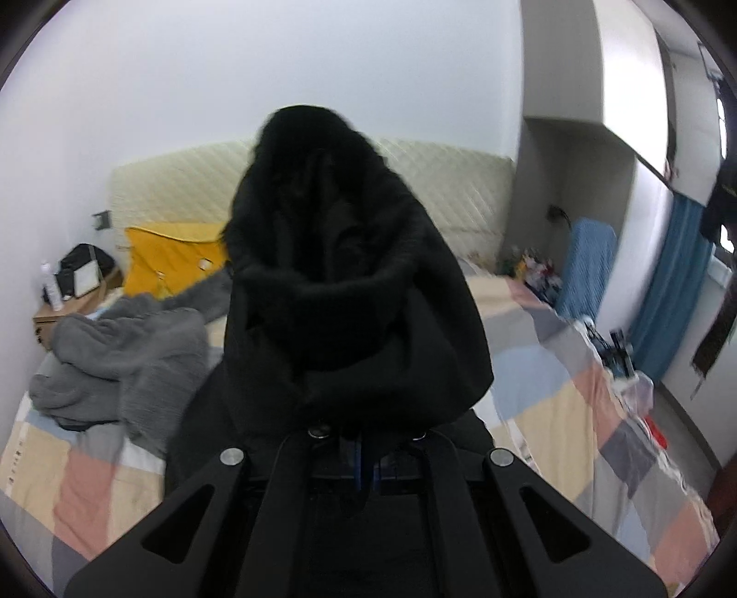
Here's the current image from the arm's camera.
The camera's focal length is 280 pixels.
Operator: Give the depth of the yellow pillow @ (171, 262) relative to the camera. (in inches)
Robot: 31.0 in
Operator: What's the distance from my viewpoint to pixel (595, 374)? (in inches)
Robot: 21.3 in
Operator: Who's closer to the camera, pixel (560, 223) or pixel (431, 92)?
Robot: Pixel (431, 92)
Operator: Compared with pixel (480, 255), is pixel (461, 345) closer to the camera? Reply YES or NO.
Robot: YES
